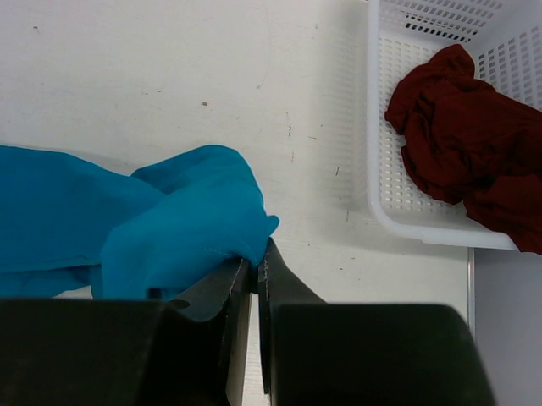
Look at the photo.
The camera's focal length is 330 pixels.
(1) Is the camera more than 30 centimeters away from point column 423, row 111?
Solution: Yes
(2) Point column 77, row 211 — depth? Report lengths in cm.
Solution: Approx. 33.6 centimeters
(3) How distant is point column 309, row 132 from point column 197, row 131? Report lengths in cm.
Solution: Approx. 14.4 centimeters
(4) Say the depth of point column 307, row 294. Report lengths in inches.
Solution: Approx. 3.3 inches
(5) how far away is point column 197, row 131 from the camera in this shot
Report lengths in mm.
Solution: Approx. 403 millimeters
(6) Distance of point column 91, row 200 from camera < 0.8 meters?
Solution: Yes
